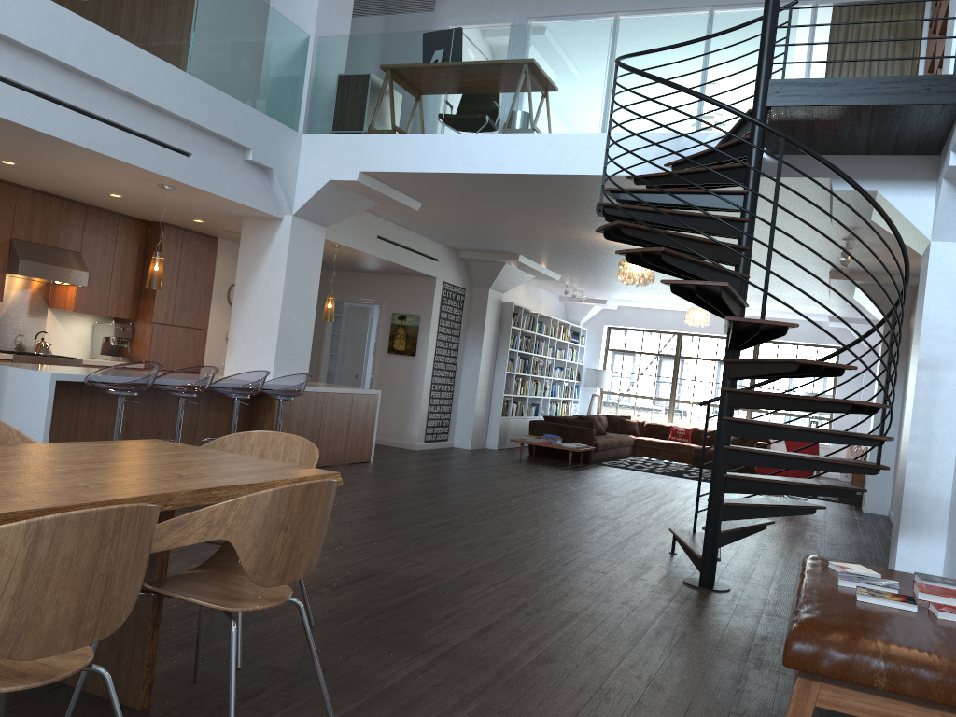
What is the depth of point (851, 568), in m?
4.030
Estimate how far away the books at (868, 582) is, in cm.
373.2
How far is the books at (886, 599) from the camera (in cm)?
346.6
